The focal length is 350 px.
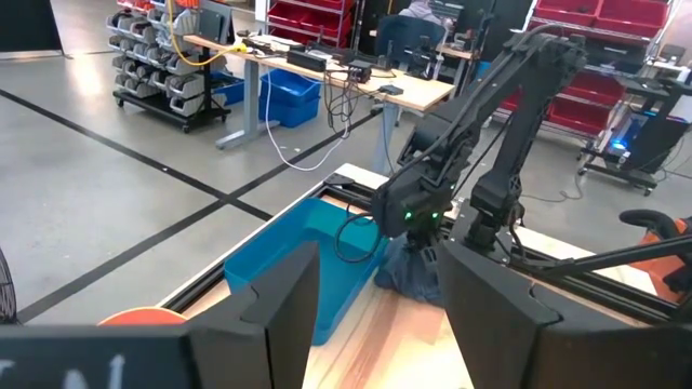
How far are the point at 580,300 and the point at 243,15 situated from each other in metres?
5.441

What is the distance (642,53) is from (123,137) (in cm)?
483.1

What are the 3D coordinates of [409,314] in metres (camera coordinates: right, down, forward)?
(0.099, 0.191, 0.572)

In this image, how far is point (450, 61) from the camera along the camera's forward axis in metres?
4.018

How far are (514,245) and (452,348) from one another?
30.9cm

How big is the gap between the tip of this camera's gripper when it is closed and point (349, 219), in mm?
538

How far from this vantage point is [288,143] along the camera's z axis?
3.071 meters

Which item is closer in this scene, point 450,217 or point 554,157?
point 450,217

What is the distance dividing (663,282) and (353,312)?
27.04 inches

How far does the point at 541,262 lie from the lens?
27.67 inches

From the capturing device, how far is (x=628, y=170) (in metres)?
3.359

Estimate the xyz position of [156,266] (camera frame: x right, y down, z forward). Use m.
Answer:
(-0.934, 0.331, 1.686)

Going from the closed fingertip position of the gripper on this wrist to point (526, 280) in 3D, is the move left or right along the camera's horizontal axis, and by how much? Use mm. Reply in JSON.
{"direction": "right", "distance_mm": 29}

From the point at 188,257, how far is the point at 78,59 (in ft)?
12.905

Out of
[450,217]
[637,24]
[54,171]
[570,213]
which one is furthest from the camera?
[637,24]

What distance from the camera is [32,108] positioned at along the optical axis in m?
2.916

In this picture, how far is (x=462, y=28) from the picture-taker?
4.042m

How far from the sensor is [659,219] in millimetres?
1890

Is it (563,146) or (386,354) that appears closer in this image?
(386,354)

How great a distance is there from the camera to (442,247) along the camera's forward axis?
4.03 inches

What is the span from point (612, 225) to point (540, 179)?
27.46 inches

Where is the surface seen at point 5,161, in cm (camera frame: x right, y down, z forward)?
(-221.9, -23.7, 224.4)

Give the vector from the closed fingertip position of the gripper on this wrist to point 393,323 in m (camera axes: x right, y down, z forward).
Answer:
(0.060, 0.179, 0.443)

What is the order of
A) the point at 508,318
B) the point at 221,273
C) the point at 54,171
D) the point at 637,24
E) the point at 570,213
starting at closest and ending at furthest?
the point at 508,318 < the point at 221,273 < the point at 54,171 < the point at 570,213 < the point at 637,24

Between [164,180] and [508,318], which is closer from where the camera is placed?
[508,318]

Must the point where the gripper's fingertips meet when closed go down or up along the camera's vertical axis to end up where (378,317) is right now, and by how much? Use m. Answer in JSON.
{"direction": "down", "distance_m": 0.172}

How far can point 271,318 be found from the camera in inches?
2.43
